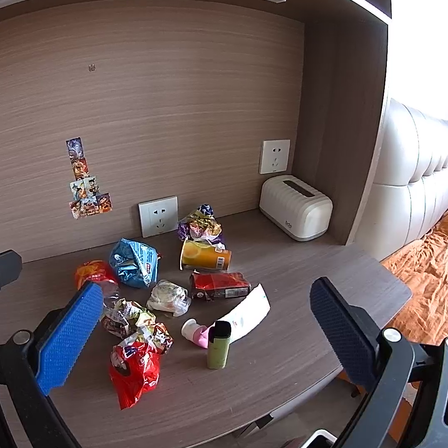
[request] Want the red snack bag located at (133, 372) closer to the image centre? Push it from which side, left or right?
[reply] Left
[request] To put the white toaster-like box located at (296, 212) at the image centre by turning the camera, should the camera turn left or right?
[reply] Right
